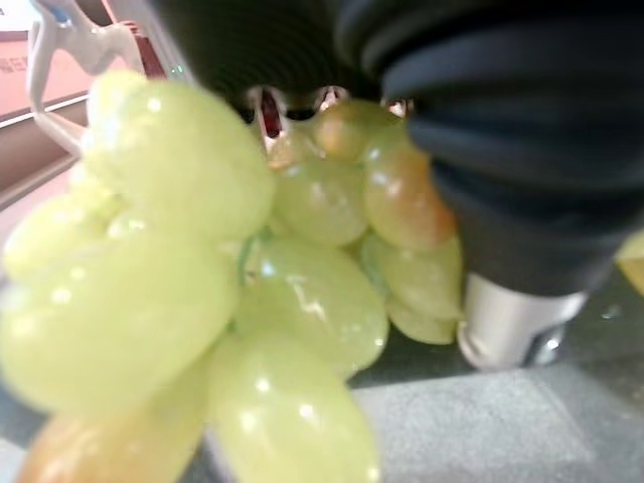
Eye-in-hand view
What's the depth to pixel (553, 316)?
Maybe 65 mm.
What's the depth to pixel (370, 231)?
Maybe 87 mm.
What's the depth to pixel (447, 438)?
Maybe 101 mm.
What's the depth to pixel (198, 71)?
Maybe 76 mm.
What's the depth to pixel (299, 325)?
Maybe 79 mm.
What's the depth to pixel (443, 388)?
Maybe 107 mm.
